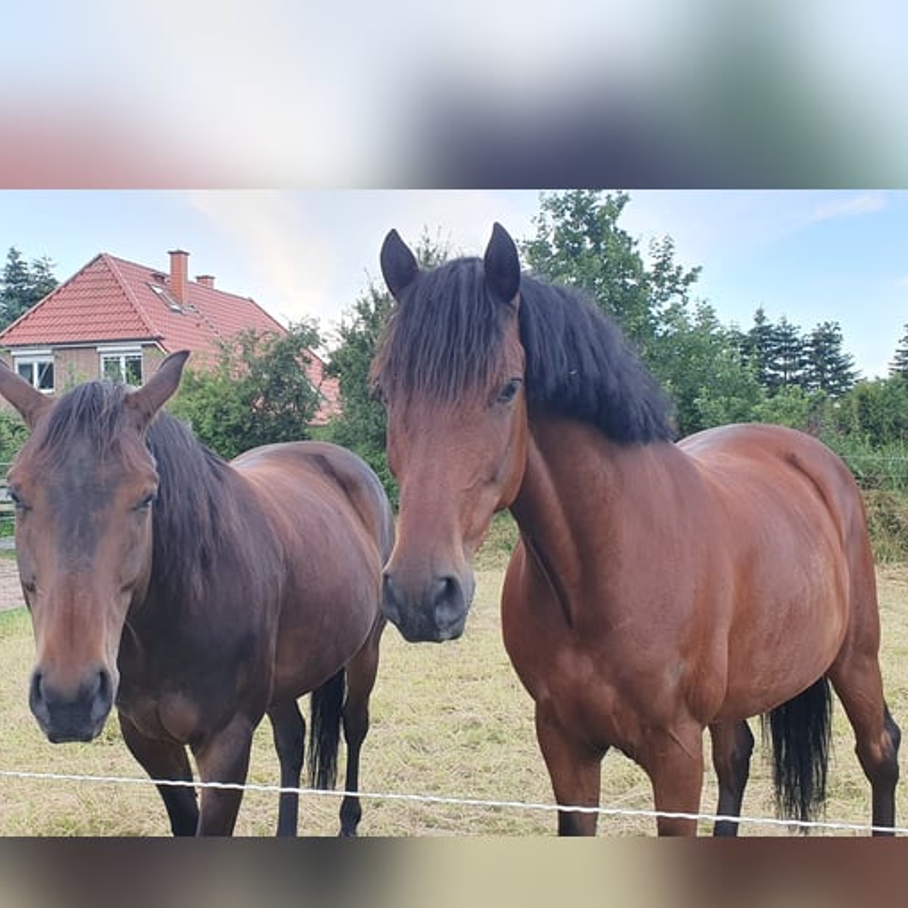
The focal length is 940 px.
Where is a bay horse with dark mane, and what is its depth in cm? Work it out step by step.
Position in the image: (624, 547)
Edges: (383, 247), (887, 832)
Span in the image = sqrt((887 - 383)**2 + (832 - 247)**2) = 772 px
Actual span ~ 210.0 cm
Distance from the camera = focal length * actual span / span in the image = 940 * 210.0 / 772 = 255.7 cm
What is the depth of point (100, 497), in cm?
232.2
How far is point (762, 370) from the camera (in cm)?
338.7
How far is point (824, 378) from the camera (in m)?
3.337
